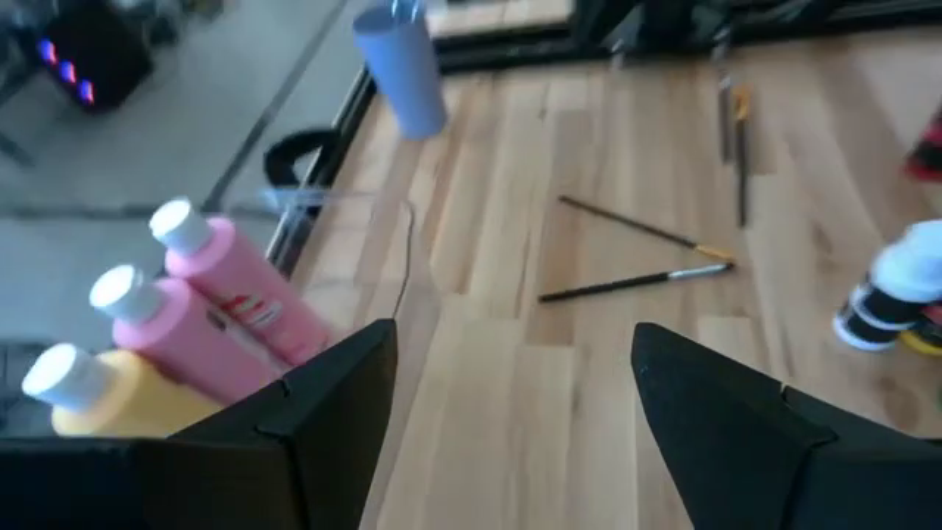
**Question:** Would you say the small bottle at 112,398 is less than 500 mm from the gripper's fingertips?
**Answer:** yep

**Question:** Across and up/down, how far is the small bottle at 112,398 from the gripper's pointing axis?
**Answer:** 198 mm to the left, 91 mm down

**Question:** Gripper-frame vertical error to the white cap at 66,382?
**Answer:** 74 mm down

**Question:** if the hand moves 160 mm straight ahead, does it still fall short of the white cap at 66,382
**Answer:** nope

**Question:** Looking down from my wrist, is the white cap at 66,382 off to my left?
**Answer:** yep

